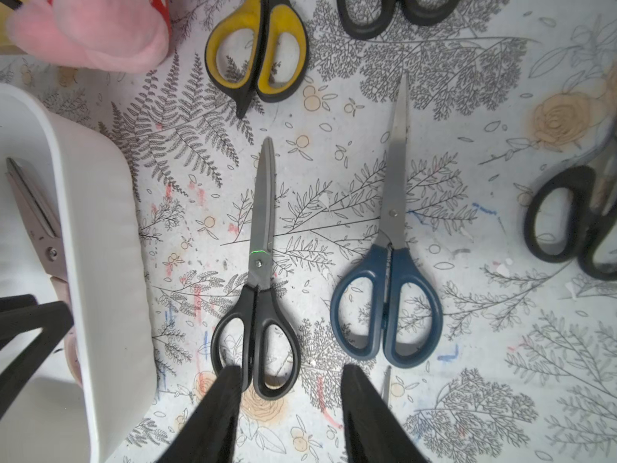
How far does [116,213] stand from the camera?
0.177 m

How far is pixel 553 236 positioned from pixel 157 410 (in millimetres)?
306

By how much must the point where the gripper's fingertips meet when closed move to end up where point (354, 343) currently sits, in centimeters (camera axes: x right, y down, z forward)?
(3.7, 2.2, 8.8)

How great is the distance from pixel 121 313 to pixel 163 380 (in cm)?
7.3

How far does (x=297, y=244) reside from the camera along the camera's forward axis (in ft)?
0.604

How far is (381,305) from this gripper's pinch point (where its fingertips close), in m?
0.088

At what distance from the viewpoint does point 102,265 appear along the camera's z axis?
0.159 metres

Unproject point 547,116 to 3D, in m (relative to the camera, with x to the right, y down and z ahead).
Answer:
(0.135, -0.061, 0.157)

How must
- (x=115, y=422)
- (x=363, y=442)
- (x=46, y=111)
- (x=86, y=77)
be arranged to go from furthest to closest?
(x=86, y=77) → (x=115, y=422) → (x=46, y=111) → (x=363, y=442)

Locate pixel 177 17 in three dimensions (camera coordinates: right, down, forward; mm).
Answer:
(-99, -149, 187)

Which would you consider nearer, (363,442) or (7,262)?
(363,442)

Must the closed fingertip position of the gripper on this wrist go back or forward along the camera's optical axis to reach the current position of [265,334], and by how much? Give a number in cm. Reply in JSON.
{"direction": "forward", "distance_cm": 9.7}

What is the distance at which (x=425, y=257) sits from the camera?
17.2 cm

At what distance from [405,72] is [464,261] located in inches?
4.55

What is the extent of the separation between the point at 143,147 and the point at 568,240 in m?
0.289

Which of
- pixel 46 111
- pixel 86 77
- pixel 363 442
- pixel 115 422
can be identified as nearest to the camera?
pixel 363 442

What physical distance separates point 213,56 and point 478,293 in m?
0.223

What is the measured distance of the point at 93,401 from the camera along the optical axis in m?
0.141

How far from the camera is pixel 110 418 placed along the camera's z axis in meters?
0.153

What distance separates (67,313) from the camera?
15.1 cm

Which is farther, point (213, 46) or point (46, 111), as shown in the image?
point (213, 46)

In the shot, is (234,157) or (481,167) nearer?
(481,167)

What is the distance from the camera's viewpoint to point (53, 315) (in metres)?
0.144

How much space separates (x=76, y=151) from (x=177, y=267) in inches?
3.78

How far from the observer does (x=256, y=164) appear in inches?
7.28

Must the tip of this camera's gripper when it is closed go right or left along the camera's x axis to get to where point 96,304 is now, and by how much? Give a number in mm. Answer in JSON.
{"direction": "left", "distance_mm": 124}

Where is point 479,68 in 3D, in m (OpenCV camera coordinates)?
(0.101, -0.090, 0.161)
